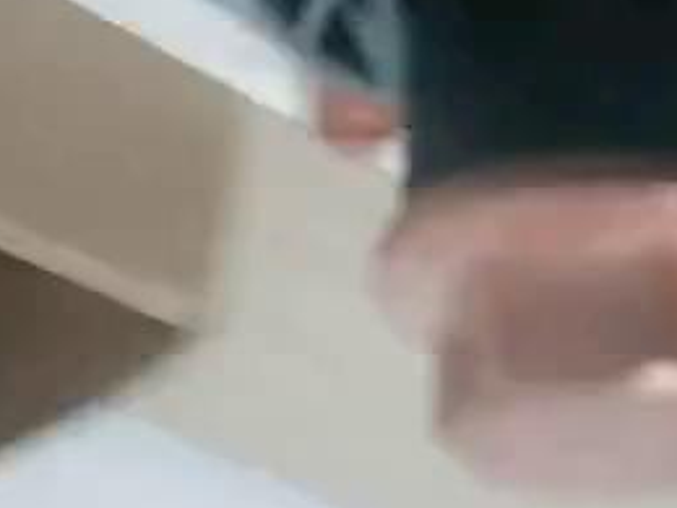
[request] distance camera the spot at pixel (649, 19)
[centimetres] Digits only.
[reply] 11.9
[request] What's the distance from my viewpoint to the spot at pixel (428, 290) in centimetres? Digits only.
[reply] 12.7
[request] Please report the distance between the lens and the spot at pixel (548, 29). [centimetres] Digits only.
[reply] 12.0
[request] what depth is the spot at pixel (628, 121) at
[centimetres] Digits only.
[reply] 11.5
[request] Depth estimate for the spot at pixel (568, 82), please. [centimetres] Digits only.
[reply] 11.8
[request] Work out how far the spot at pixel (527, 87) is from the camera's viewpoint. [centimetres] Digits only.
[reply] 11.9
